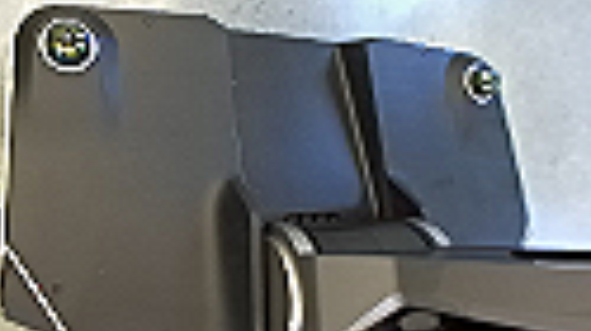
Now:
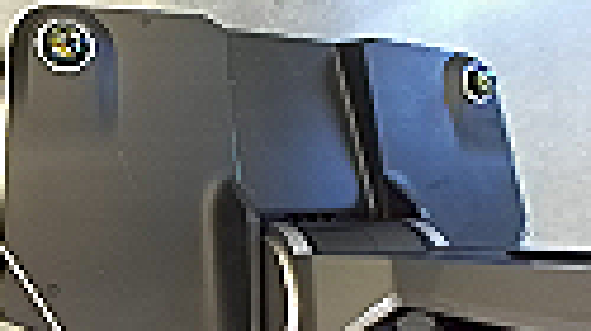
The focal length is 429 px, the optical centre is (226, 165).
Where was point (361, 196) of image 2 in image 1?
[364, 195]
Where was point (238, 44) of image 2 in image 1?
[241, 44]
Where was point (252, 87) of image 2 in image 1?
[255, 87]
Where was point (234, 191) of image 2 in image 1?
[238, 192]
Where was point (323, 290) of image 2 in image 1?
[327, 290]
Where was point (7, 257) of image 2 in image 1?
[11, 257]
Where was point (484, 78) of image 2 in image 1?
[487, 78]
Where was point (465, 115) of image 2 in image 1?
[468, 115]
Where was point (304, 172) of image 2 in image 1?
[307, 172]
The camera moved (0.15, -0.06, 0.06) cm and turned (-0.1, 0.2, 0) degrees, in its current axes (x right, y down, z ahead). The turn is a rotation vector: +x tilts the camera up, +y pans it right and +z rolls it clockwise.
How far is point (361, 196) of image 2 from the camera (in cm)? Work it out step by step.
Match in image 1: (364, 195)
Lens distortion: small
Corrected for the turn = (364, 195) rotated by (0.1, -0.2, 0) degrees = (362, 194)
Parallax in y = 194 - 196 = -2 px, too small to triangulate
Depth by eye: about 53.9 cm
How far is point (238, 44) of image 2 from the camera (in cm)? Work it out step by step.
Match in image 1: (241, 44)
Lens distortion: small
Corrected for the turn = (241, 44) rotated by (0.1, -0.2, 0) degrees = (240, 43)
Parallax in x = 240 - 238 = 2 px, too small to triangulate
Depth by eye: about 55.0 cm
